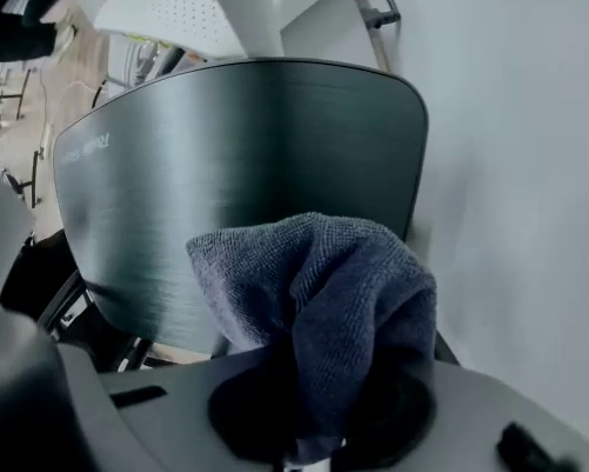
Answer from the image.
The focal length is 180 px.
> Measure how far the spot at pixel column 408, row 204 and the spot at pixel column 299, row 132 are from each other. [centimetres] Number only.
5.8
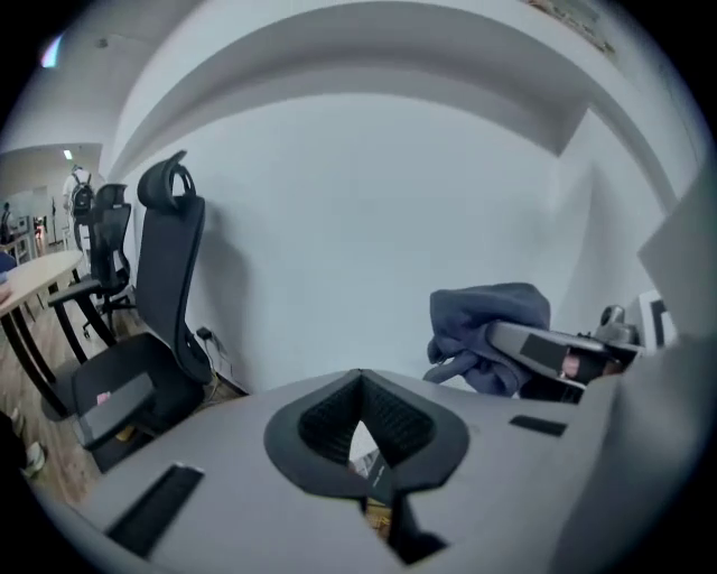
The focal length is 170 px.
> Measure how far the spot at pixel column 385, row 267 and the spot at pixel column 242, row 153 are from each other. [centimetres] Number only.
58.1
